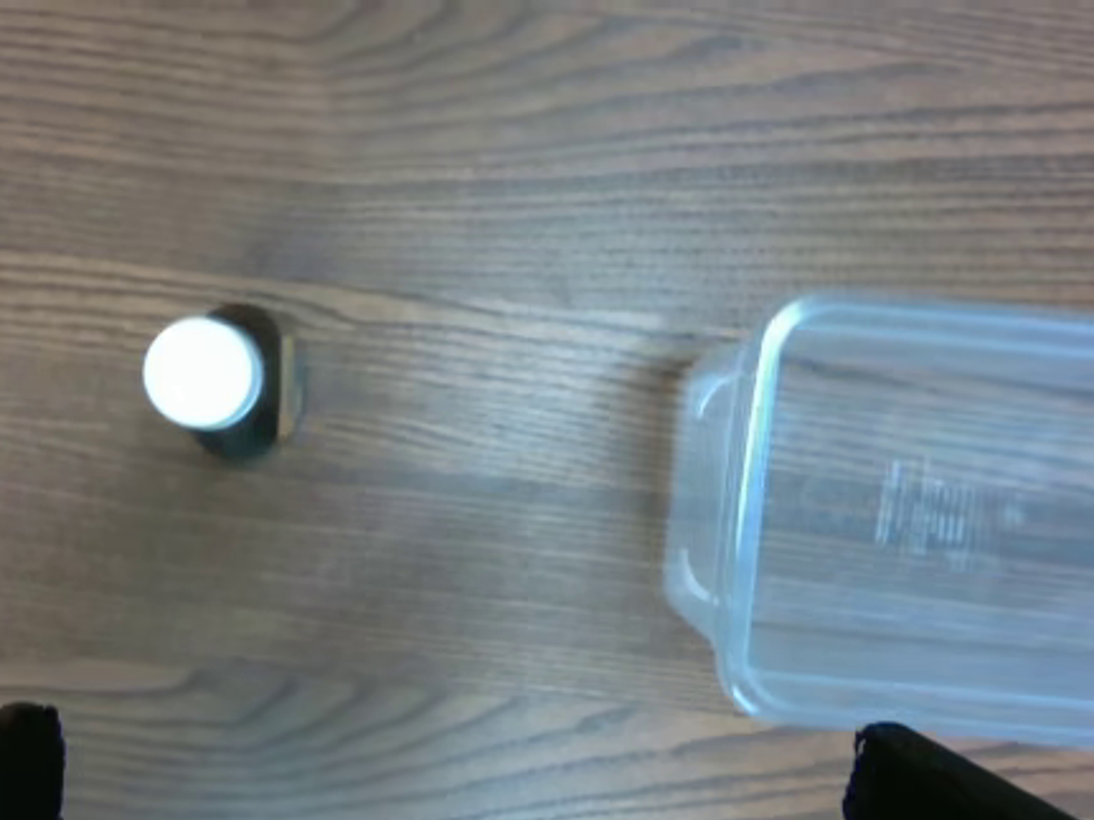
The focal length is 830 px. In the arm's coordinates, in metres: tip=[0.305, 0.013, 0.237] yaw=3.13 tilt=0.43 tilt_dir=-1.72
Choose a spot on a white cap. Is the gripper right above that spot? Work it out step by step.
White cap: at (204, 359)
Spot straight below the gripper: (413, 522)
Offset right in the image ≈ -0.060 m
Offset up in the image ≈ 0.056 m
Image right, in the arm's axes = (cos(yaw), sin(yaw)) = (cos(3.13), sin(3.13)) = (-1.000, 0.012)
Image up, in the arm's axes = (-sin(yaw), cos(yaw)) = (-0.012, -1.000)
Move = offset right × image right + offset up × image up = -0.060 × (-1.000, 0.012) + 0.056 × (-0.012, -1.000) = (0.059, -0.057) m
New position = tip + move = (0.305, 0.013) + (0.059, -0.057) = (0.364, -0.044) m
Distance to move = √(0.059² + (-0.057)²) = 0.082 m
Lined up (within 0.02 m)? 0.082 ≥ 0.02, so no
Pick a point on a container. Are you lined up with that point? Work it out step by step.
Container: at (965, 562)
Spot straight below the gripper: (413, 522)
Offset right in the image ≈ 0.237 m
Offset up in the image ≈ -0.017 m
Image right, in the arm's axes = (cos(yaw), sin(yaw)) = (cos(3.13), sin(3.13)) = (-1.000, 0.012)
Image up, in the arm's axes = (-sin(yaw), cos(yaw)) = (-0.012, -1.000)
Move = offset right × image right + offset up × image up = 0.237 × (-1.000, 0.012) + (-0.017) × (-0.012, -1.000) = (-0.237, 0.020) m
New position = tip + move = (0.305, 0.013) + (-0.237, 0.020) = (0.068, 0.033) m
Distance to move = √((-0.237)² + 0.020²) = 0.238 m
Lined up (within 0.02 m)? 0.238 ≥ 0.02, so no
